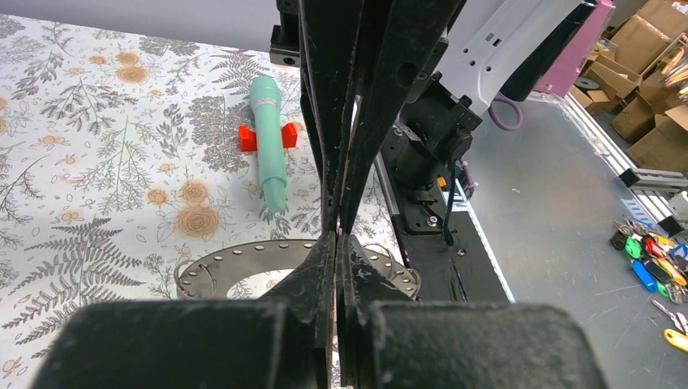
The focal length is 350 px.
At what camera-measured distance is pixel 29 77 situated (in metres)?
0.45

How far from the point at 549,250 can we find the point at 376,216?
0.852 feet

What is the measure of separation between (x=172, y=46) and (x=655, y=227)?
2.881 feet

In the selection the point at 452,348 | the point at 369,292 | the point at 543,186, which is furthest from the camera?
the point at 543,186

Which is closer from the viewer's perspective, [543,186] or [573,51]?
[543,186]

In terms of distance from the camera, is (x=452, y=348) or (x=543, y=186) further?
(x=543, y=186)

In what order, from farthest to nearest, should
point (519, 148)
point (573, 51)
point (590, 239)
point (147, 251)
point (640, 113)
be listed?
point (640, 113), point (573, 51), point (519, 148), point (590, 239), point (147, 251)

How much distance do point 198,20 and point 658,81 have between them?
3.38 meters

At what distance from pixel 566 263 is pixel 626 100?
322.9 cm

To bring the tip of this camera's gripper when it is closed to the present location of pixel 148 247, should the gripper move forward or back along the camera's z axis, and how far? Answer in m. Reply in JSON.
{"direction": "forward", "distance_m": 0.203}

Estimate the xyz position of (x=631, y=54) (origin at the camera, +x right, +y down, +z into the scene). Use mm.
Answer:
(2401, -1206, 2897)

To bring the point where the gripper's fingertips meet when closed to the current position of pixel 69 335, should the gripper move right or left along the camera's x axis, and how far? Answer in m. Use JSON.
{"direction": "left", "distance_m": 0.023}

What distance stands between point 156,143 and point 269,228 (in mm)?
187

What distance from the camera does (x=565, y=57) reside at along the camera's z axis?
2.518 feet

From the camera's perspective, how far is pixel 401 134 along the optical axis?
0.55 meters

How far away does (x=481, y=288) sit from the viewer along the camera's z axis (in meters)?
0.42

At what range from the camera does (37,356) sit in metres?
0.27

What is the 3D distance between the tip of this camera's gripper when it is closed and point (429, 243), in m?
0.32

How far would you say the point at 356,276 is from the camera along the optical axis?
0.09 m

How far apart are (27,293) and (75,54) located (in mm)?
371

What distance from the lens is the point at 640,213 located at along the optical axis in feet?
2.02

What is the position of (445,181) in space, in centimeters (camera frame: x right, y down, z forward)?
(15.2, -2.5, 53.5)

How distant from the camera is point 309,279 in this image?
92mm

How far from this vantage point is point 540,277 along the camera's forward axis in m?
0.46

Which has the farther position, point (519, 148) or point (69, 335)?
point (519, 148)

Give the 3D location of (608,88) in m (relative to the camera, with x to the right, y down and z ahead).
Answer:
(2.186, -0.910, 2.864)

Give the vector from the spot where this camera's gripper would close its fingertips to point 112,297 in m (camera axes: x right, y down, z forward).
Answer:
(-0.210, 0.071, 0.165)
